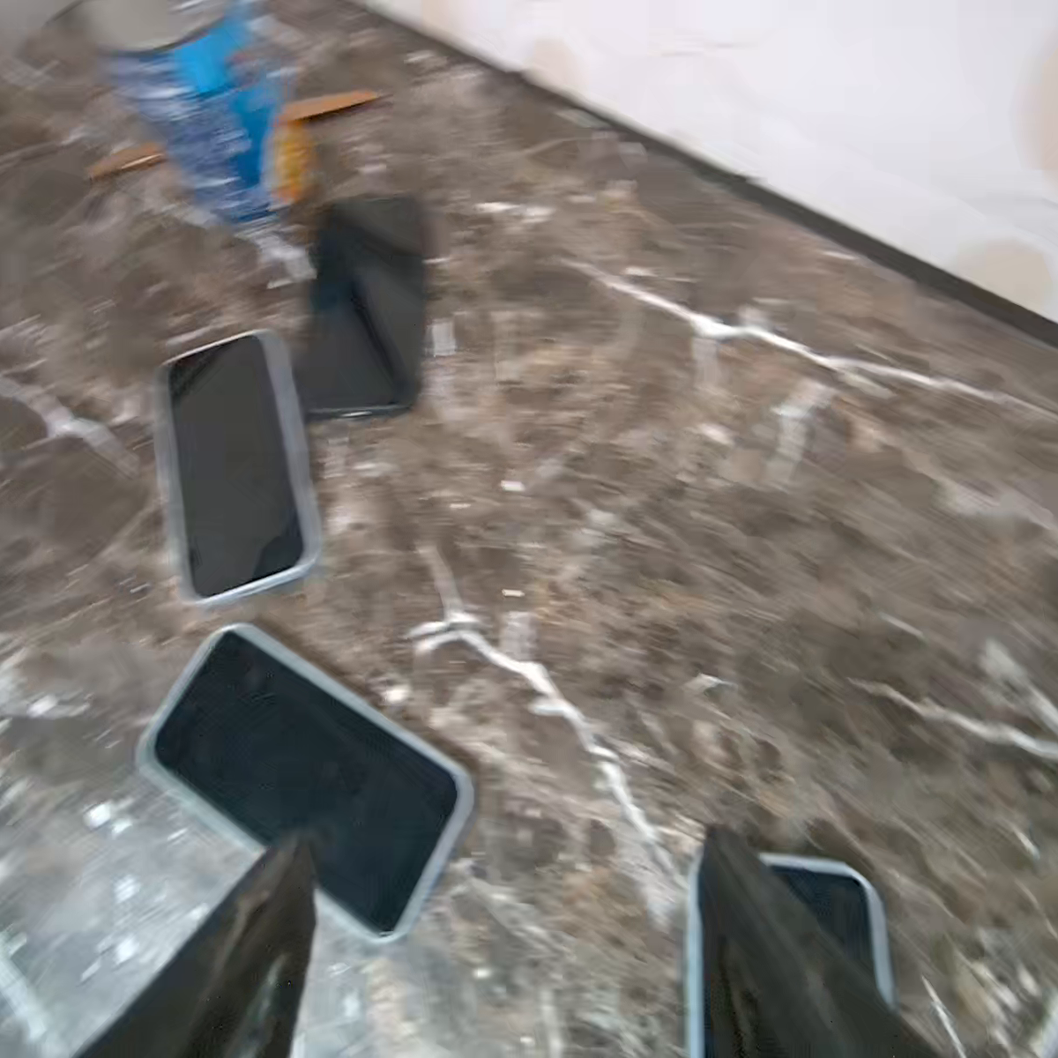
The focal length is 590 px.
please estimate depth for the black phone @ (x=361, y=365)
Answer in m.
0.353m.

Can you estimate how wide the black phone @ (x=361, y=365) actually is (m)?
0.073m.

